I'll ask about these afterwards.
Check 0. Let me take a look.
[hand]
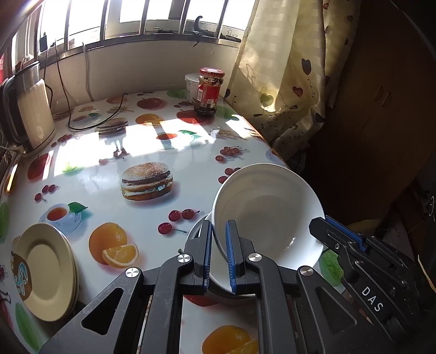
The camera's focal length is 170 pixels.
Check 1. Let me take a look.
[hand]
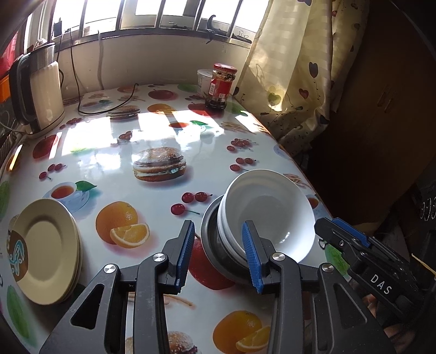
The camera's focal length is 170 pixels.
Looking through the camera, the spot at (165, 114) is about 38.3 centimetres away.
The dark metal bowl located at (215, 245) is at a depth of 17.3 centimetres.
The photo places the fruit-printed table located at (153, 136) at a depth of 32.0 centimetres.
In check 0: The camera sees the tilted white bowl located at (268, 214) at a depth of 16.8 centimetres.
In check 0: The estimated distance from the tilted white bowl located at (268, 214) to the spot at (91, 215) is 25.7 centimetres.
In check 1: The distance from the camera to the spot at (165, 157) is 29.1 centimetres.
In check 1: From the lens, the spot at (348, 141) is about 71.8 centimetres away.
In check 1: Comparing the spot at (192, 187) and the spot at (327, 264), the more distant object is the spot at (192, 187).
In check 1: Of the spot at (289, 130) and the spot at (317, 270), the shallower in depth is the spot at (317, 270).
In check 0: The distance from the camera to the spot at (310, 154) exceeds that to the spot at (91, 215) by 69.6 centimetres.
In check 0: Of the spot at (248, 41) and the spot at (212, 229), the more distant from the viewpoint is the spot at (248, 41).
